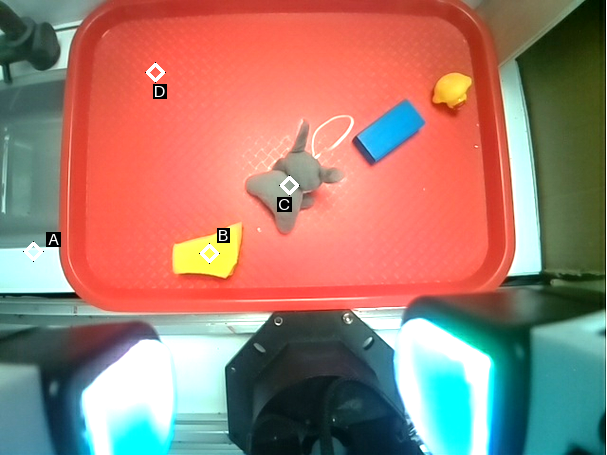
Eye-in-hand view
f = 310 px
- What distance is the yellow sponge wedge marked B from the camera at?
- 0.257 meters
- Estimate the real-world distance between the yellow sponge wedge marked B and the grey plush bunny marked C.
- 0.086 meters
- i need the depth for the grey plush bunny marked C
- 0.252 meters
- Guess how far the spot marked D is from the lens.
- 0.289 meters
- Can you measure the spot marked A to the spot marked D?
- 0.207 meters
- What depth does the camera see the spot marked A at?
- 0.283 meters
